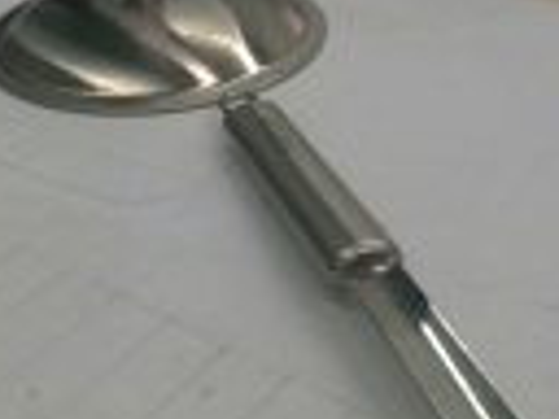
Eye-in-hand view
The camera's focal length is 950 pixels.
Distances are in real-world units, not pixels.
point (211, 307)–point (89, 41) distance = 17.2 centimetres
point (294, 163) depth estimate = 28.9 centimetres
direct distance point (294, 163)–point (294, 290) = 4.6 centimetres
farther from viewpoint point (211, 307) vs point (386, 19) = Point (386, 19)
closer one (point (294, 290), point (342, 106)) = Point (294, 290)
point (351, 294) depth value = 24.8 centimetres
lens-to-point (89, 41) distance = 38.6 centimetres
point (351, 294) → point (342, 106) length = 11.9 centimetres
